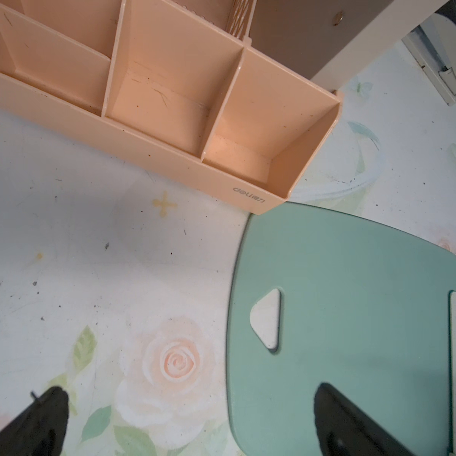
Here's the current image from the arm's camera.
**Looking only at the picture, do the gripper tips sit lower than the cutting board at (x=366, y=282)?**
Yes.

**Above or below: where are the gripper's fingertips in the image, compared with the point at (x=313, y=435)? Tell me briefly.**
The gripper's fingertips appear above the point at (x=313, y=435) in the image.

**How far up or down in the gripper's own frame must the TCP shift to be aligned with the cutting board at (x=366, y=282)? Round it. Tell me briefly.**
The gripper should go 9 cm down.

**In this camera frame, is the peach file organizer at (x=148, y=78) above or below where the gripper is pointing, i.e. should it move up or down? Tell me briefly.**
Up in the wrist-cam view.

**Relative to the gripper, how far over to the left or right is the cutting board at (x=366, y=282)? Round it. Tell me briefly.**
Should be 20 cm right.

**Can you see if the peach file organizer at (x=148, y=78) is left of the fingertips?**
Yes

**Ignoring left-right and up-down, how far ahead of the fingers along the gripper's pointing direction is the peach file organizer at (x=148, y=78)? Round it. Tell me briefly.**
Approximately 19 cm.

